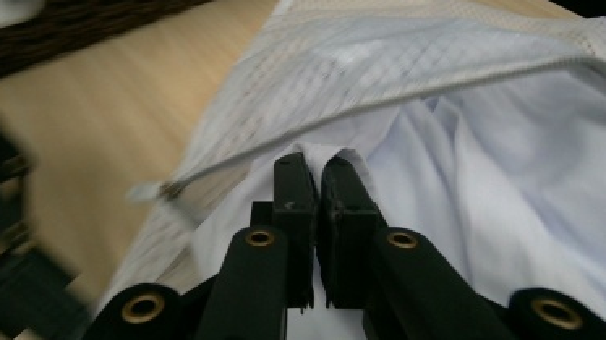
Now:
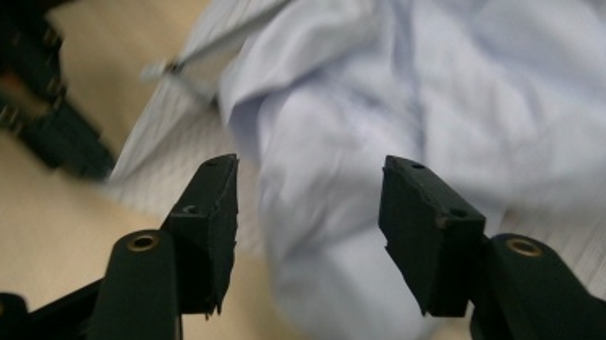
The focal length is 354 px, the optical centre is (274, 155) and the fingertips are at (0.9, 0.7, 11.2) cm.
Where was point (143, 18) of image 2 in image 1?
[135, 86]
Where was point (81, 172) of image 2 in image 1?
out of view
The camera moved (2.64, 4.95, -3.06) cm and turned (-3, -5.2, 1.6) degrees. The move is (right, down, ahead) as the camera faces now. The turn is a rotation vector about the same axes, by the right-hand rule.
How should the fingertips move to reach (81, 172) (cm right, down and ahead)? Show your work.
Match in image 1: out of view, so can't triangulate
Estimated depth ~ 16.3 cm
Right of the camera = (x - centre x) * depth / focal length = (81 - 274) * 16.3 / 354 = -8.9 cm
Down from the camera = (y - centre y) * depth / focal length = (172 - 155) * 16.3 / 354 = 0.8 cm
From the fingertips = (right, down, depth) - fingertips = (-8.9, 0.8, 16.3) - (0.9, 0.7, 11.2) = (-9.8, 0.1, 5.1) cm
Between the fingers? no
